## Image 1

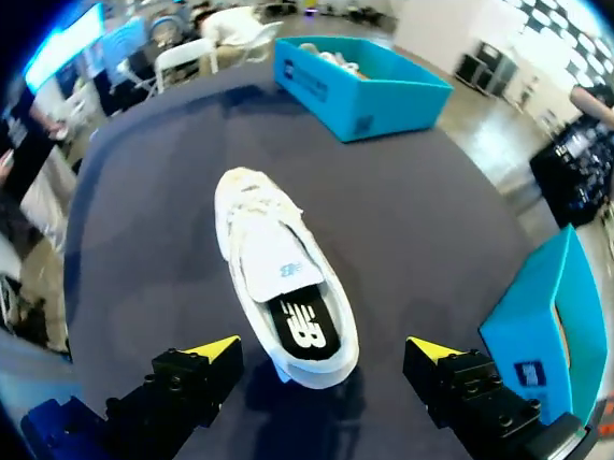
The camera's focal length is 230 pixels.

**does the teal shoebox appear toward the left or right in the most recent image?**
right

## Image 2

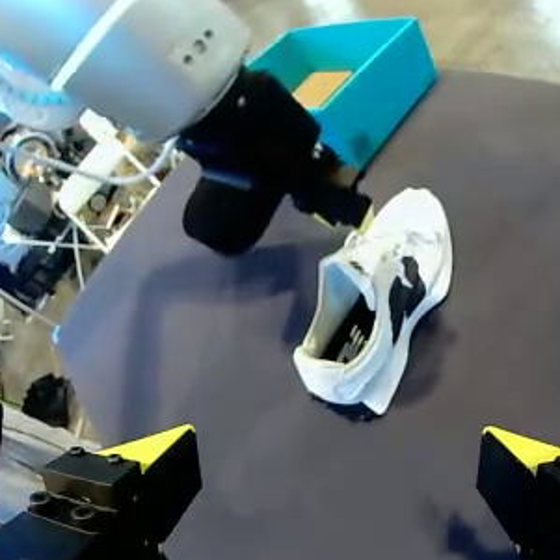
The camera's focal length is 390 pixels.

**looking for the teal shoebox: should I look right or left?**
right

